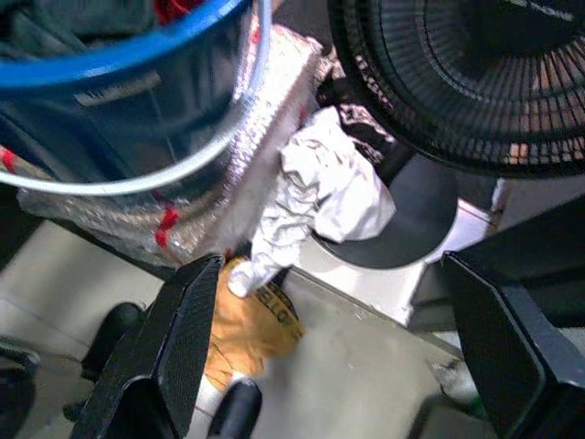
The depth of the orange-brown cloth located at (251, 319) is 24.5 inches.
From the look of it, the white cloth located at (329, 183) is 23.2 inches from the camera.
The z-distance from the camera to the point at (486, 304) is 3.5 inches.
The camera sees the point at (24, 364) at a depth of 14.0 inches.
